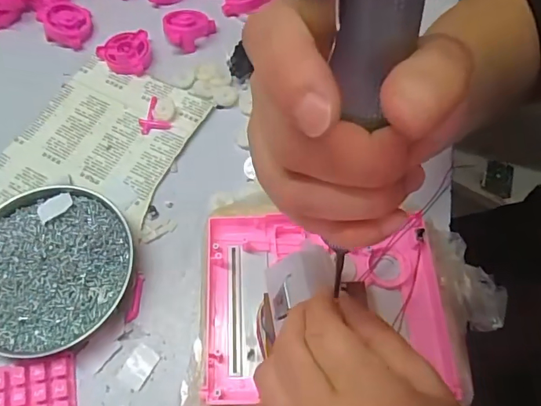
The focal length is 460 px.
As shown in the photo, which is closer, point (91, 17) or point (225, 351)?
point (225, 351)

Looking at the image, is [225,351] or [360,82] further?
[225,351]

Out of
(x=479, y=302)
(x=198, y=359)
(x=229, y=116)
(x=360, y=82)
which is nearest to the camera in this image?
(x=360, y=82)

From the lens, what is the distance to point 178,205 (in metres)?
0.396

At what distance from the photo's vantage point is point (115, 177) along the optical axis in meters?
0.406

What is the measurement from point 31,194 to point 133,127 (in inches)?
4.40

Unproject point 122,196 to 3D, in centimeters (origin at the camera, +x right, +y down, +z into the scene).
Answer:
(-13.1, -0.6, 39.5)

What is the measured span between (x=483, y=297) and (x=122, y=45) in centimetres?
40.2

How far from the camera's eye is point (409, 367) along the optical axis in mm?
225

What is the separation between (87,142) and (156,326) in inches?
7.45

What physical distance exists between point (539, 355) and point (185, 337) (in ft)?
0.973

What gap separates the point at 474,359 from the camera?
42.1cm

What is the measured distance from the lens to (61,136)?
16.66 inches

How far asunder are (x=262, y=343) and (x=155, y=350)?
8.6 centimetres

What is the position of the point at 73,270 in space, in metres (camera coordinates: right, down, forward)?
(-0.158, 0.054, 0.355)

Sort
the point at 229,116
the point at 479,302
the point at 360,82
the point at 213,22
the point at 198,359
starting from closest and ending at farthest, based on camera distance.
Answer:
the point at 360,82 < the point at 198,359 < the point at 479,302 < the point at 229,116 < the point at 213,22

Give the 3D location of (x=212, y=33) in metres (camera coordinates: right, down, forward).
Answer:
(-0.064, -0.185, 0.493)

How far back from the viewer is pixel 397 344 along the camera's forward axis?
9.17 inches

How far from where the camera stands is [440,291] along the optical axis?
1.097 feet

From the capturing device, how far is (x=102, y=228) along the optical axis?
364 millimetres

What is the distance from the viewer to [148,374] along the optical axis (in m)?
0.334

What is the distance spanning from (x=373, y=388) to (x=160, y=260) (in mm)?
223

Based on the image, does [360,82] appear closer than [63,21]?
Yes
